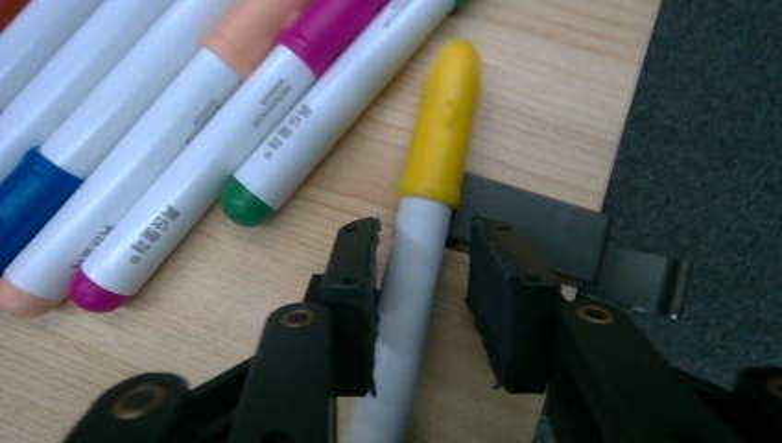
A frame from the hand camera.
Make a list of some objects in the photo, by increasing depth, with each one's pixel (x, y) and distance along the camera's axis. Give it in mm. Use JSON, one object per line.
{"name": "yellow capped marker", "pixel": [430, 187], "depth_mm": 109}
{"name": "magenta capped white marker", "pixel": [189, 187], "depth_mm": 111}
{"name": "black metal bracket", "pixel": [572, 242], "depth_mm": 113}

